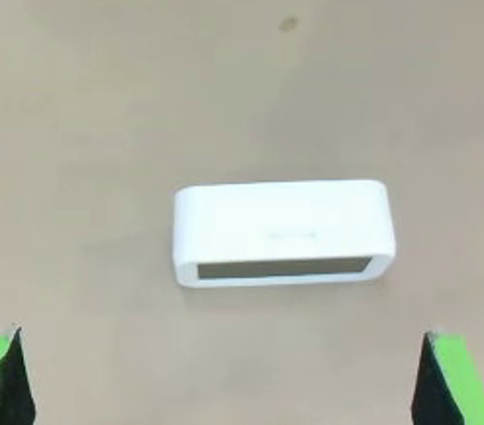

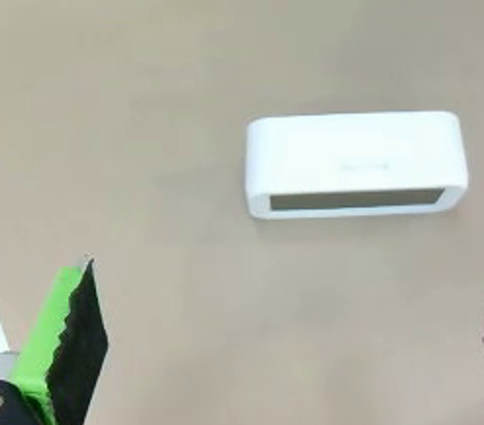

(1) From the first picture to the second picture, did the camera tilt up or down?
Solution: down
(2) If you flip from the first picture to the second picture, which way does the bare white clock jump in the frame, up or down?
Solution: up
